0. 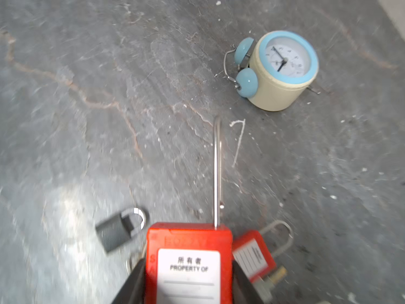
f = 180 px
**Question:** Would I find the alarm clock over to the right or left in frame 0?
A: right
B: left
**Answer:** A

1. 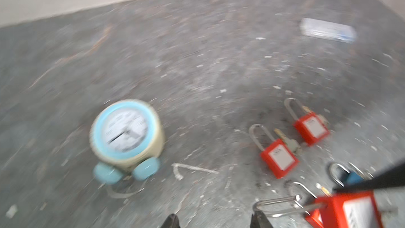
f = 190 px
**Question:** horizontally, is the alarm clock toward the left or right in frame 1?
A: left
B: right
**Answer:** A

